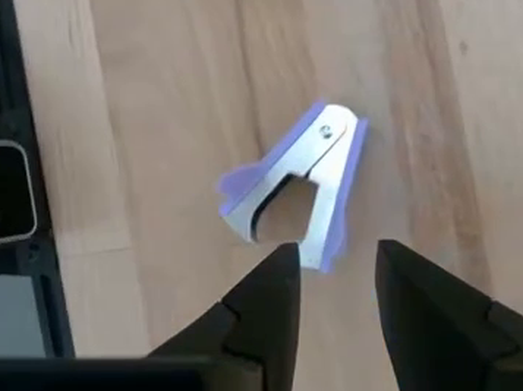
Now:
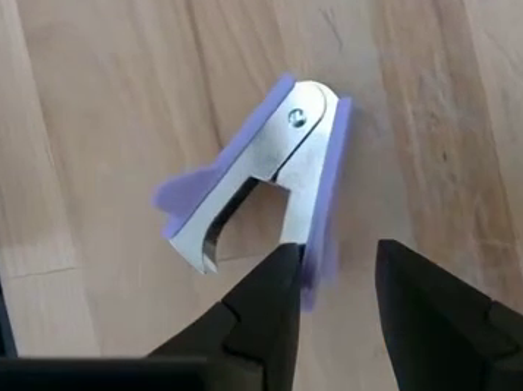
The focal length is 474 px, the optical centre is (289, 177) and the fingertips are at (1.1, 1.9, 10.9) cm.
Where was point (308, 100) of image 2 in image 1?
[334, 119]
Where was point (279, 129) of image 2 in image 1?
[311, 139]
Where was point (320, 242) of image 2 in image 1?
[338, 228]
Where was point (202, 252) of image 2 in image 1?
[250, 228]
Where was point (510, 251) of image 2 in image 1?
[478, 238]
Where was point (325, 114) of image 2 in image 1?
[347, 131]
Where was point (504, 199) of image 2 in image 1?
[475, 200]
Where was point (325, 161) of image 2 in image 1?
[346, 166]
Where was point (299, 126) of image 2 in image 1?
[327, 138]
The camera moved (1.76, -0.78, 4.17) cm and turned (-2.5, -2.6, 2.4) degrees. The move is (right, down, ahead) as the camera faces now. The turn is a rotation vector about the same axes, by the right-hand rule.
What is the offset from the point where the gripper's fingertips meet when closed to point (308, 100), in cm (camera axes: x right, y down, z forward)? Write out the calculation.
Same point in image 1: (334, 119)
Lens distortion: small
Without the rotation = (334, 119) rotated by (2.5, 2.6, -2.4) degrees = (353, 95)
Disparity in x = 353 - 308 = 45 px
Pixels from centre = 353 - 289 = 64 px
Depth = (focal length * move right - pixels from centre * move ahead) / disparity = (474 * 1.76 - 64 * 4.17) / 45 = (834.24 - 266.88) / 45 = 567.36 / 45 = 12.6 cm
Right of the camera = (x - centre x) * depth / focal length = (308 - 289) * 12.6 / 474 = 0.5 cm
Down from the camera = (y - centre y) * depth / focal length = (100 - 177) * 12.6 / 474 = -2.0 cm
From the fingertips = (right, down, depth) - fingertips = (0.5, -2.0, 12.6) - (1.1, 1.9, 10.9) = (-0.6, -3.9, 1.7) cm
Would the fingertips close on that exact spot? no
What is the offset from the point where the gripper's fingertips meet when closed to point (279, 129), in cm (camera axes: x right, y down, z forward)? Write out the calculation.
Same point in image 1: (311, 139)
Lens distortion: small
Without the rotation = (311, 139) rotated by (2.5, 2.6, -2.4) degrees = (331, 117)
Disparity in x = 331 - 279 = 52 px
Pixels from centre = 331 - 289 = 42 px
Depth = (focal length * move right - pixels from centre * move ahead) / disparity = (474 * 1.76 - 42 * 4.17) / 52 = (834.24 - 175.14) / 52 = 659.1 / 52 = 12.7 cm
Right of the camera = (x - centre x) * depth / focal length = (279 - 289) * 12.7 / 474 = -0.3 cm
Down from the camera = (y - centre y) * depth / focal length = (129 - 177) * 12.7 / 474 = -1.3 cm
From the fingertips = (right, down, depth) - fingertips = (-0.3, -1.3, 12.7) - (1.1, 1.9, 10.9) = (-1.4, -3.2, 1.8) cm
Would the fingertips close on that exact spot? no
